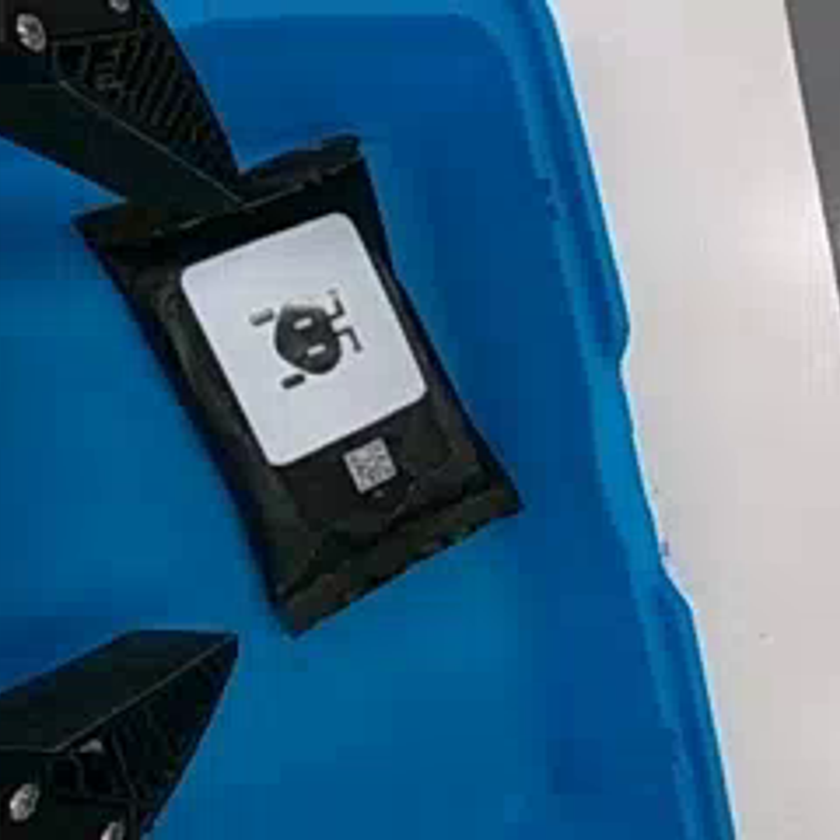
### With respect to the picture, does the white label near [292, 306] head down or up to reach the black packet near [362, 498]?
down

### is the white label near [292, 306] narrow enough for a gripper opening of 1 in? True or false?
false

